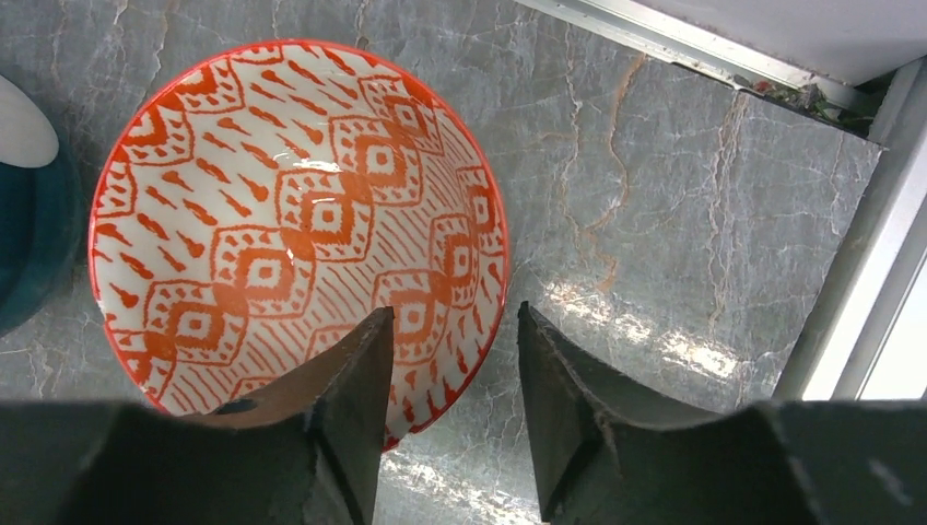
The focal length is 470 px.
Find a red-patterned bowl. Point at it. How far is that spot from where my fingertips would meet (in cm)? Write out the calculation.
Where the fingertips would meet: at (456, 317), depth ≈ 15.0 cm
Red-patterned bowl: at (297, 201), depth ≈ 16.2 cm
Forward = object depth - fingertip depth = 16.2 - 15.0 = 1.2 cm
Right of the fingertips ≈ -5.5 cm
Down from the fingertips ≈ -3.8 cm
Straight-line distance = sqrt(forward^2 + right^2 + down^2) = sqrt(1.2^2 + (-5.5)^2 + (-3.8)^2) = 6.8 cm
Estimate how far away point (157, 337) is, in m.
0.138
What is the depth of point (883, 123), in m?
0.192
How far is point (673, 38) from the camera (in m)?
0.219
